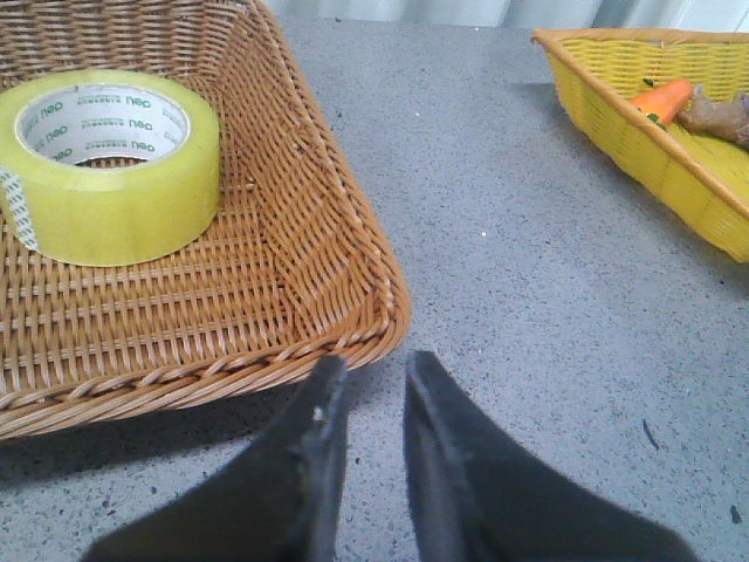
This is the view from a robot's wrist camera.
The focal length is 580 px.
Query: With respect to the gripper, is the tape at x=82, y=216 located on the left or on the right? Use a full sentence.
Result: For alignment with the tape at x=82, y=216, the direction of travel is left.
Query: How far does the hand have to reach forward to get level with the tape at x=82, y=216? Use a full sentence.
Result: The forward distance from the fingertips along the gripper's axis to the tape at x=82, y=216 is 16.1 centimetres.
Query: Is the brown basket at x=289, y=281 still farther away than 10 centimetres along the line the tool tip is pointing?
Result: yes
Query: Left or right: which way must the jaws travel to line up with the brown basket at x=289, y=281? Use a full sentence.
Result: Relative to the end effector, the brown basket at x=289, y=281 falls on the left.
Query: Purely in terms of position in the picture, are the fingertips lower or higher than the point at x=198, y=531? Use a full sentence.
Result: In the picture, the fingertips appear higher than the point at x=198, y=531.
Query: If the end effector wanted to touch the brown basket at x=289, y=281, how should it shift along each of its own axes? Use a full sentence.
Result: The hand-frame displacement from the fingertips to the brown basket at x=289, y=281 is 4.1 centimetres left, 4.3 centimetres down and 17.6 centimetres forward.
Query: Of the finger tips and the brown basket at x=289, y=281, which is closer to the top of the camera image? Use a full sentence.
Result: The brown basket at x=289, y=281 is nearer the top of the camera image than the finger tips.
